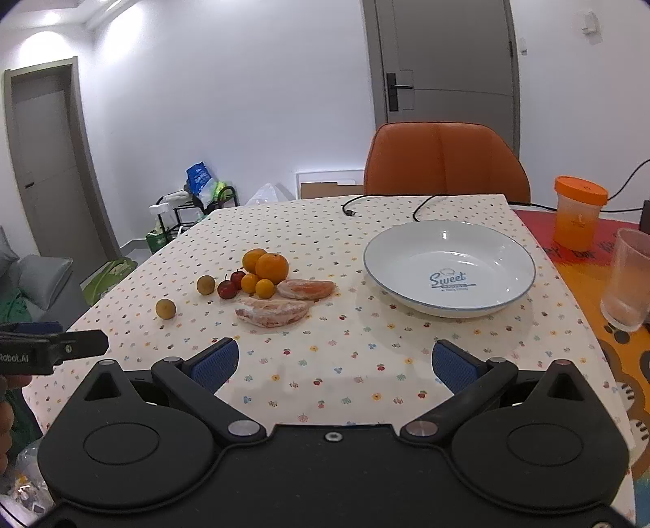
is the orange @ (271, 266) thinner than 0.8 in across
No
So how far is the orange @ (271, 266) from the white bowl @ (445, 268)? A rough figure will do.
9 in
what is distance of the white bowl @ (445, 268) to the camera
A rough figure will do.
15 in
